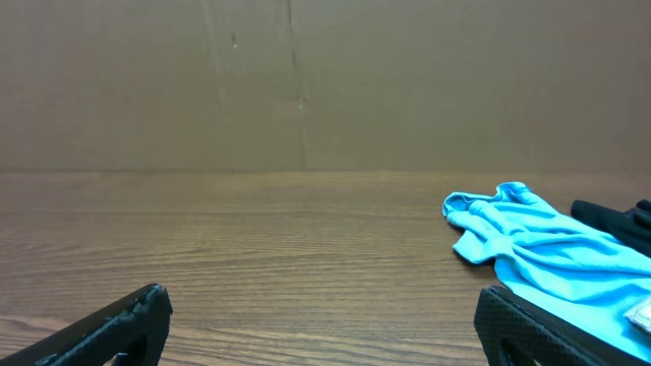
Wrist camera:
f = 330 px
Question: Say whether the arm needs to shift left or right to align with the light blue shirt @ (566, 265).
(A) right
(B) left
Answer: A

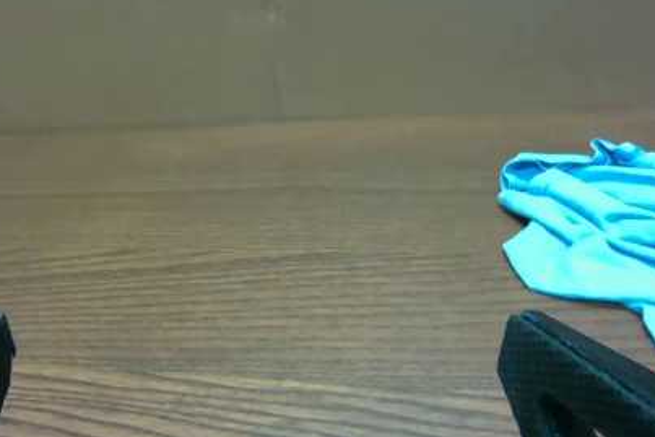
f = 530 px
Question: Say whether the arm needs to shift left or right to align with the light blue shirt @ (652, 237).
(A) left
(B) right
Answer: B

